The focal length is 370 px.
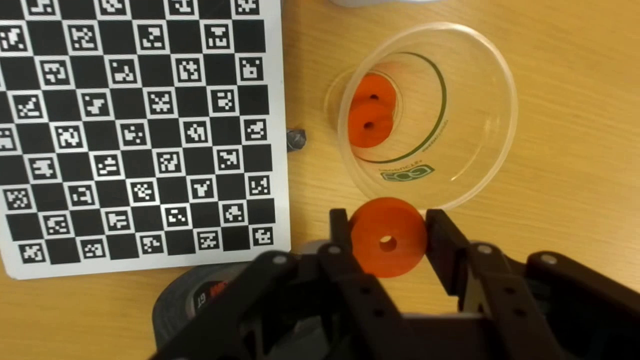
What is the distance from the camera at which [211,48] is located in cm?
23.0

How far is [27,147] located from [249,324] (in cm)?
22.7

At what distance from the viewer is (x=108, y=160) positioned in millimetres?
242

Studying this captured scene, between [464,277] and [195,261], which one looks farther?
[195,261]

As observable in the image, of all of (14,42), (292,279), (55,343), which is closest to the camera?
(292,279)

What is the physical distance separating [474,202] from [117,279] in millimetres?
296

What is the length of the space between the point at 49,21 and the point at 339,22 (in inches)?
6.99

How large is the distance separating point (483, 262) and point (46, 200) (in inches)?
10.53

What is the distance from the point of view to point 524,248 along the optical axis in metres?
0.35

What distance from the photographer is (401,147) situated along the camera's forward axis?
293 millimetres

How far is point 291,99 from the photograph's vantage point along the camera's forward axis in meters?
0.27

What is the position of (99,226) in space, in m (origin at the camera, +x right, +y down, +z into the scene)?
(-0.153, 0.030, 0.254)

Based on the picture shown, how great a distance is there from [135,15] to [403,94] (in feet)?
0.61

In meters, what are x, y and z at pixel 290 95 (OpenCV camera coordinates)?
(-0.022, -0.062, 0.263)

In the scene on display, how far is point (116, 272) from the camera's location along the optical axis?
0.28 metres

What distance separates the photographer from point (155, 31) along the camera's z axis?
223 millimetres

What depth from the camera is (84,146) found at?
23.8 cm

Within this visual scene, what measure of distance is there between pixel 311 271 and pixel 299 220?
6.81 inches

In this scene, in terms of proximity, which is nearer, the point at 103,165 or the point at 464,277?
the point at 464,277

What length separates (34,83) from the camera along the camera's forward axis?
0.22 meters

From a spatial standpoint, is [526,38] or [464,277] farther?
[526,38]

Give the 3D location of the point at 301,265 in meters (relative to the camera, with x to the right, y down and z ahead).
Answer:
(-0.007, 0.028, 0.124)

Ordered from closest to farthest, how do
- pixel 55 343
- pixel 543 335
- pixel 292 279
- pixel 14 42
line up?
1. pixel 543 335
2. pixel 292 279
3. pixel 14 42
4. pixel 55 343
